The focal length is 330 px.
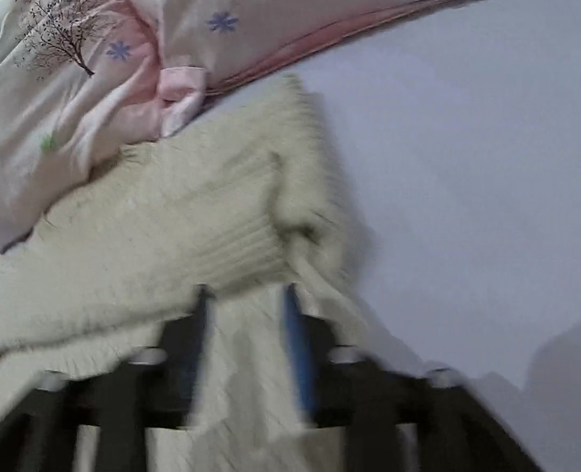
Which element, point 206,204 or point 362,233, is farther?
point 206,204

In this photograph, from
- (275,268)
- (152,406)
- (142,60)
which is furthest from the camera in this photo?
(142,60)

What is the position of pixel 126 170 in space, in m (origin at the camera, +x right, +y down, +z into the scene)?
(-0.170, -0.067, 0.305)

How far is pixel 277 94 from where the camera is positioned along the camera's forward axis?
9.31 inches

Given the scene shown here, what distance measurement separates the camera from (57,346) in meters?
0.223

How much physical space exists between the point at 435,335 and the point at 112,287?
0.225 meters

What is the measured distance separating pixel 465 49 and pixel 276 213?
212mm

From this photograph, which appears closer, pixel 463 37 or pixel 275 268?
pixel 275 268

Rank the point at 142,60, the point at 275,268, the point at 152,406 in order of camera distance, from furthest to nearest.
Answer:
the point at 142,60 > the point at 275,268 > the point at 152,406

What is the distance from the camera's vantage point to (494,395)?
113 mm

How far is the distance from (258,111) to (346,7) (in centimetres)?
13.7

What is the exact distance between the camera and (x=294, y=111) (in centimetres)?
22.3

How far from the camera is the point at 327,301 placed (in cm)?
15.2

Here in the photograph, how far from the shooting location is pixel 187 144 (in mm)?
274

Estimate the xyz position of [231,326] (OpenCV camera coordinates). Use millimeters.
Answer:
(-31, 49, 170)

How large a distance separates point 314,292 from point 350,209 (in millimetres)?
60

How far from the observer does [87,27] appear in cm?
24.9

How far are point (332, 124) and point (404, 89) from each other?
64 millimetres

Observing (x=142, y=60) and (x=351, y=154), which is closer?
(x=351, y=154)

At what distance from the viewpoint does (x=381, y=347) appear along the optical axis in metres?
0.144

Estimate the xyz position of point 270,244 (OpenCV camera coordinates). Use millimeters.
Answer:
(-11, 5, 180)

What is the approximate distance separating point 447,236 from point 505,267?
3.6cm

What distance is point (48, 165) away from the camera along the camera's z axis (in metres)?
0.305
